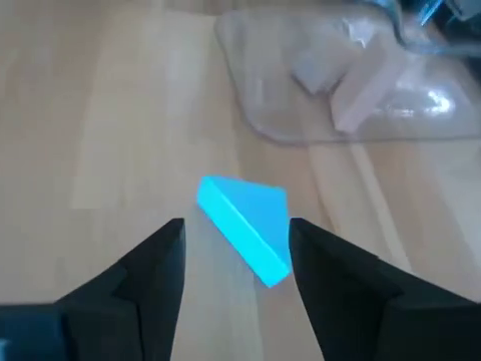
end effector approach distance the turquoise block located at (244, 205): 44 mm
